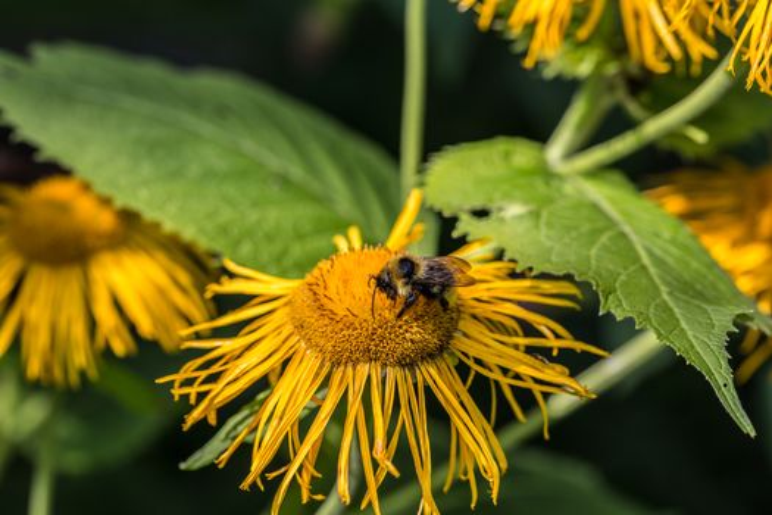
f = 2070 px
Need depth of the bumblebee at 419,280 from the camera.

It's about 33.5 cm away.

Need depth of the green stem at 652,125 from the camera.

It's about 38.2 cm away.

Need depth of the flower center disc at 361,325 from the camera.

It's about 33.6 cm away.

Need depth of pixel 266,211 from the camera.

It's about 40.4 cm away.

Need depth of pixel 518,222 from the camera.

It's about 36.5 cm away.

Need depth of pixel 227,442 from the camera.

It's about 34.0 cm away.

